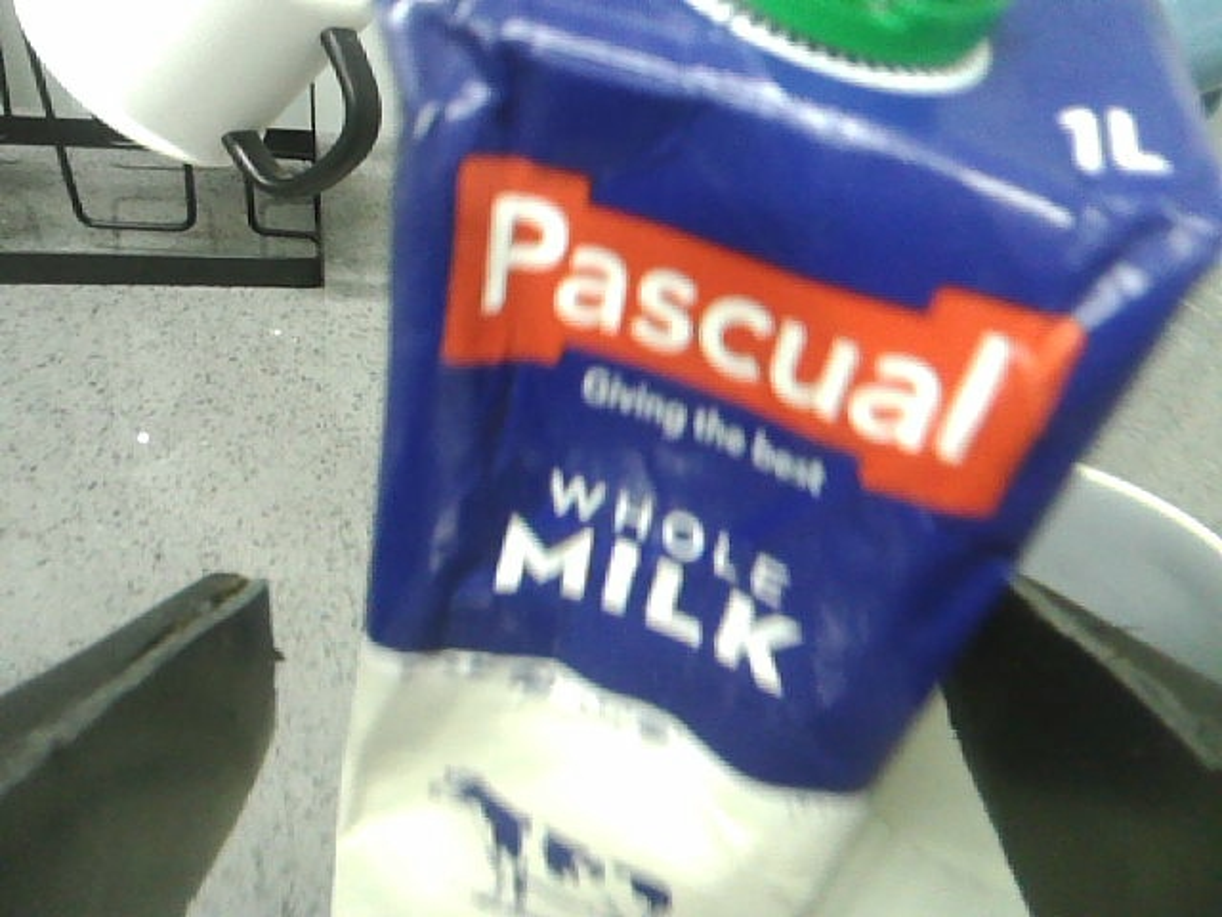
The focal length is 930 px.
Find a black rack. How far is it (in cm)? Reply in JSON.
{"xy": [107, 249], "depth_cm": 37.5}
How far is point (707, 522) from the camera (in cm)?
9.6
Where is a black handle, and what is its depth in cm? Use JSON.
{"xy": [260, 167], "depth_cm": 33.7}
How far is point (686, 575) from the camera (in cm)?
10.0
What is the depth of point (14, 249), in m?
0.36
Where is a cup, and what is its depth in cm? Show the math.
Location: (188, 77)
Edge pixels: (77, 98), (379, 98)
Span in pixels = 379 - 77 = 302 px
Real span ≈ 9.5 cm
Depth = focal length · real span / span in pixels = 930 · 9.5 / 302 = 29.3 cm
